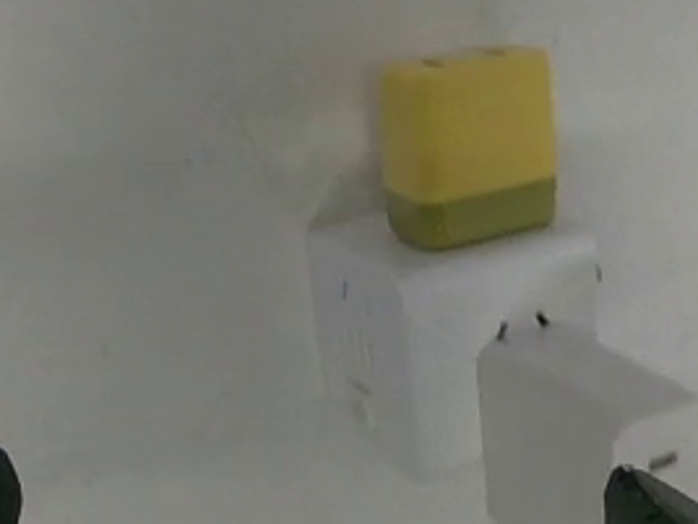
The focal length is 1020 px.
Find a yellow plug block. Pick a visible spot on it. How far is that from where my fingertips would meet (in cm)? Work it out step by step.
Where the fingertips would meet: at (307, 485), depth: about 14.9 cm
Yellow plug block: at (464, 116), depth: about 25.0 cm
Ahead = object depth - fingertip depth = 25.0 - 14.9 = 10.1 cm
Right of the fingertips: about 3.5 cm
Down from the fingertips: about -7.8 cm
Distance = sqrt(ahead^2 + right^2 + down^2) = sqrt(10.1^2 + 3.5^2 + (-7.8)^2) = 13.2 cm
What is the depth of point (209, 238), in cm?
28.5
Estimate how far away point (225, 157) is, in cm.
27.9
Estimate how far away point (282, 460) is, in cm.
32.0
